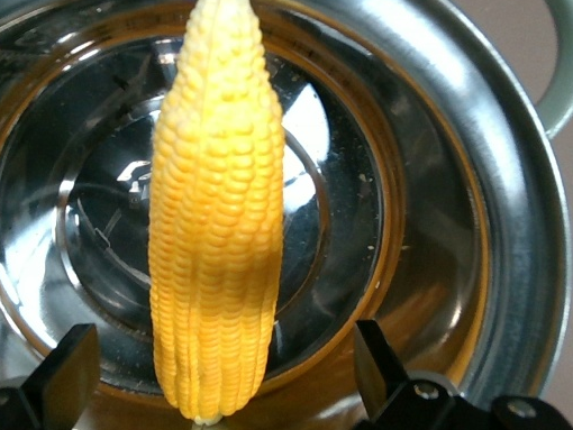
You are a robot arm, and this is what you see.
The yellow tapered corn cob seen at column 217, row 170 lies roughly 0.07 meters from the fingertips.
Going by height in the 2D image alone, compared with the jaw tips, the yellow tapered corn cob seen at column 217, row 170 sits higher.
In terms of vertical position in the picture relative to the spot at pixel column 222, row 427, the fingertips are further up.
